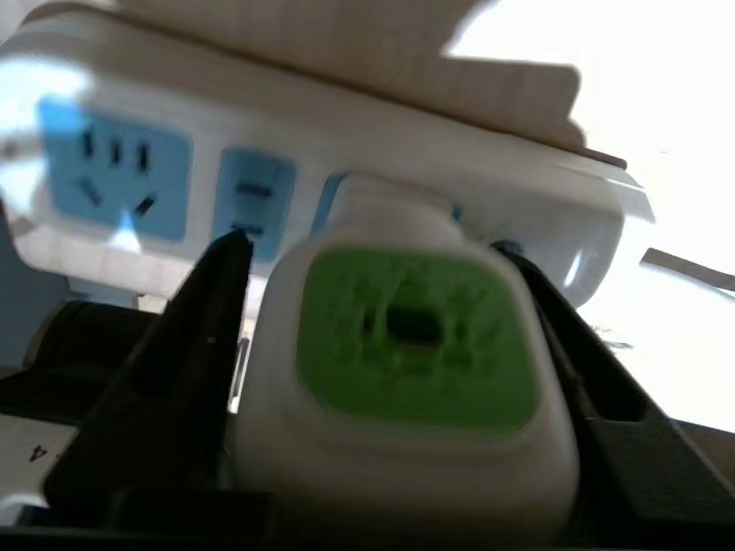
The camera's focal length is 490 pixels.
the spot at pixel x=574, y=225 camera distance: 13.9 centimetres
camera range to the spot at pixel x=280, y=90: 12.7 centimetres
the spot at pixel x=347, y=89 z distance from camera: 14.2 centimetres
